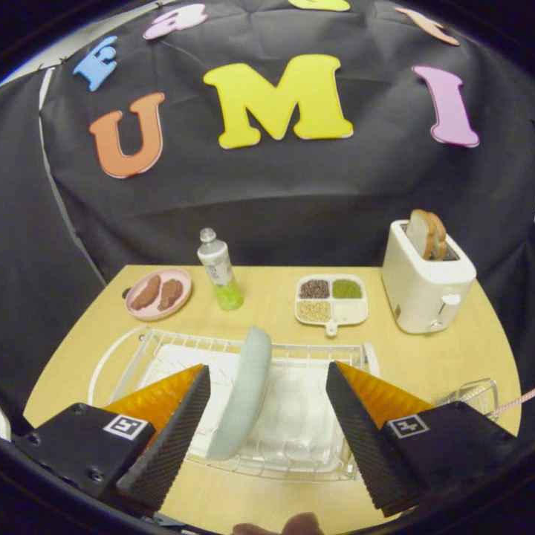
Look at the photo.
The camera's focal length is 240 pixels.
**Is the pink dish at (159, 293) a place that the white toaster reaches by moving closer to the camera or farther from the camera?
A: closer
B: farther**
B

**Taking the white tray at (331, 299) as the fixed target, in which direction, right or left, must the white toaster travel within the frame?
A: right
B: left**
B

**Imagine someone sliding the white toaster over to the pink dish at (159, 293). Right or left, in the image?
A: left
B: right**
A

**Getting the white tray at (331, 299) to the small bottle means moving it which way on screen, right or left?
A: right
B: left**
B

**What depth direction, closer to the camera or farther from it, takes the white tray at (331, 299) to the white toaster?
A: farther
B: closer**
B

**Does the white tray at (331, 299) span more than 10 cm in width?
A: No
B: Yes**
B

